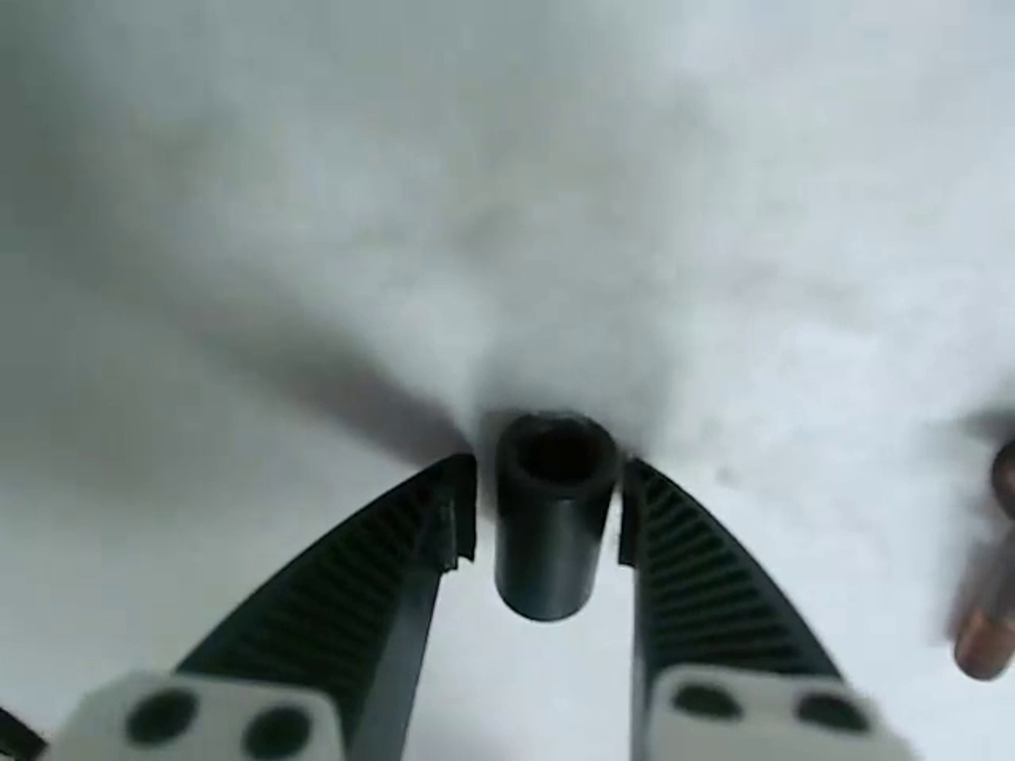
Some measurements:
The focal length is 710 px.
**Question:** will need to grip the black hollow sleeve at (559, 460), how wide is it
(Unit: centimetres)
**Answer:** 1.9cm wide.

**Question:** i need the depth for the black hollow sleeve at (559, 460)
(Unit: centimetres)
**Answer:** Close to 13.2cm.

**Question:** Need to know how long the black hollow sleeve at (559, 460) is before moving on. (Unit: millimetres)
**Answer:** 40mm, roughly.

